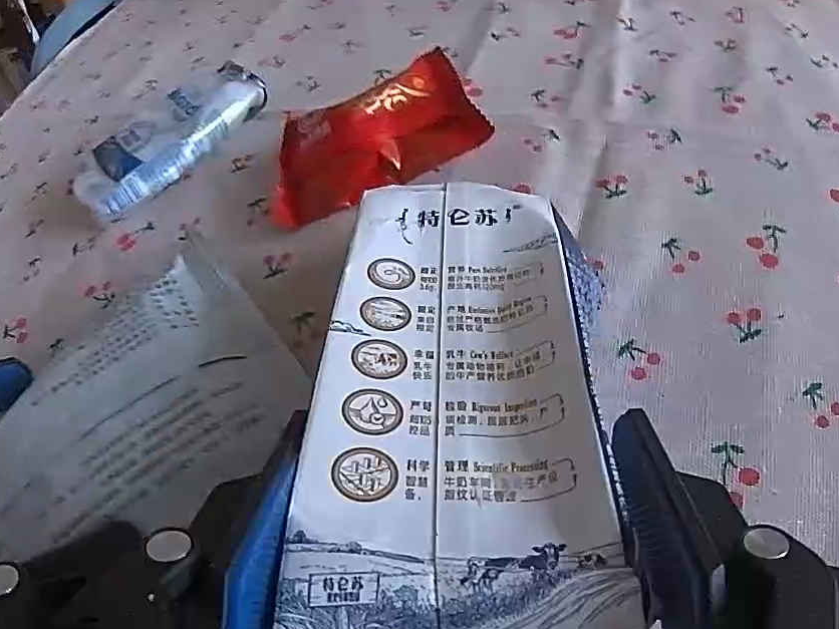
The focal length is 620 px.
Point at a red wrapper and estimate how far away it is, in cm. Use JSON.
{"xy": [412, 122], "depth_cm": 21.3}
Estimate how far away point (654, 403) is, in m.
0.15
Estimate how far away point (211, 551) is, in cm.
7.5
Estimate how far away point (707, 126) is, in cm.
22.1
